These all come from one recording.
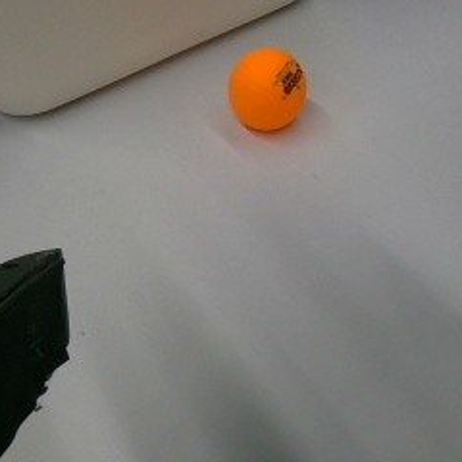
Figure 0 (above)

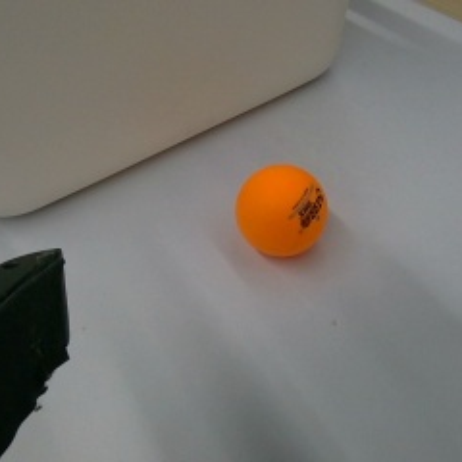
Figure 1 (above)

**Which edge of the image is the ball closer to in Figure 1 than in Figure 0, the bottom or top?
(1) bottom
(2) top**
1

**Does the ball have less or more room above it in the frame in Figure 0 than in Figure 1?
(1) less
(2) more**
1

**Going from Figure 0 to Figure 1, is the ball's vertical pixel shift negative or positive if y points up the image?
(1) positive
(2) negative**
2

